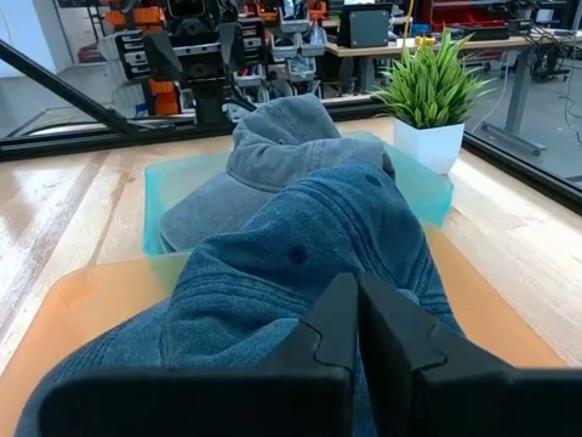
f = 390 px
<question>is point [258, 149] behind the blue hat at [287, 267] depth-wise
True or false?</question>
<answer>true</answer>
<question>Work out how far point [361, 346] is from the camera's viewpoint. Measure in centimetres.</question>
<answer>9.0 centimetres</answer>
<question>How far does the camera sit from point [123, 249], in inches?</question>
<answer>15.9 inches</answer>
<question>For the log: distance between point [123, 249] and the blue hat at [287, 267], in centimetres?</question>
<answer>28.6 centimetres</answer>
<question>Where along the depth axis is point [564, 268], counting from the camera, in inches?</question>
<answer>12.6 inches</answer>
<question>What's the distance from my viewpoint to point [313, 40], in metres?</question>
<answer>2.290 metres</answer>
